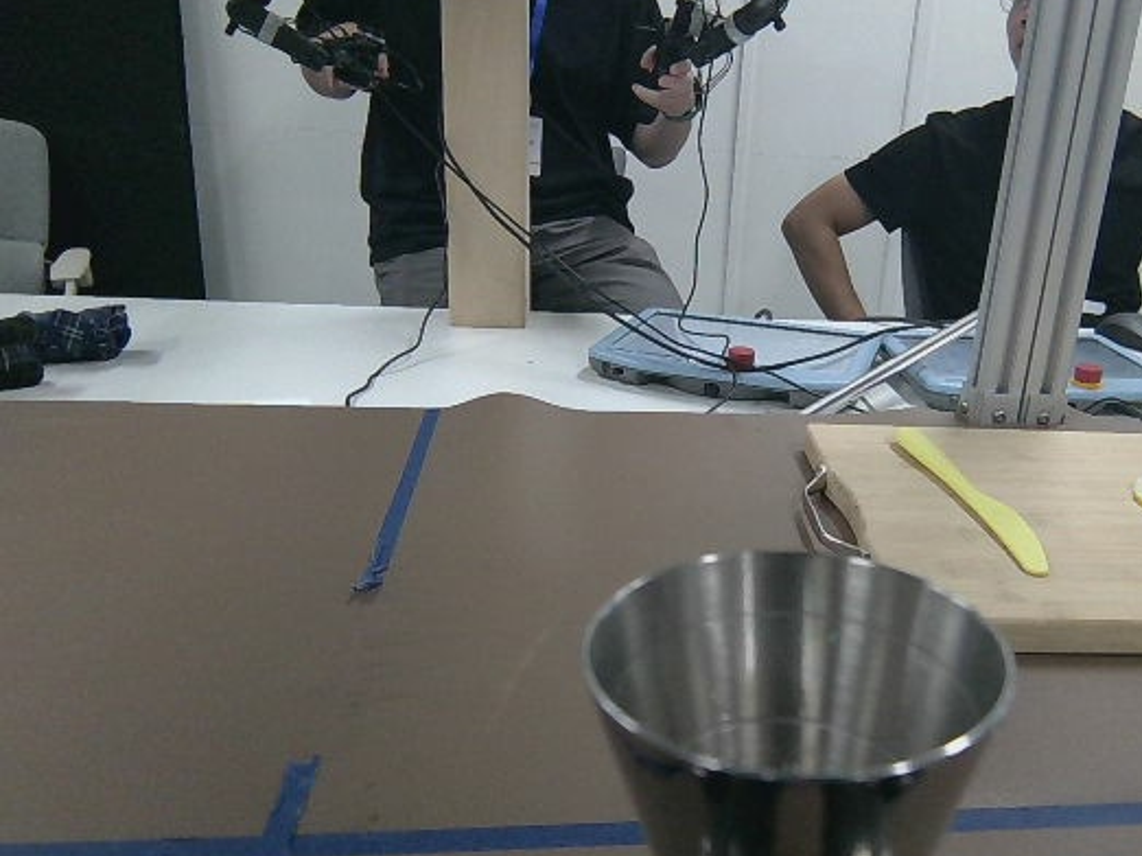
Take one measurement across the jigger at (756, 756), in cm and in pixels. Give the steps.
True span ~ 6.0 cm
Edges: (615, 756), (976, 756)
Span in the image = 976 - 615 = 361 px
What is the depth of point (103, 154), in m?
2.163
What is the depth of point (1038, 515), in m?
0.532
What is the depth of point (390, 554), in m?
0.486
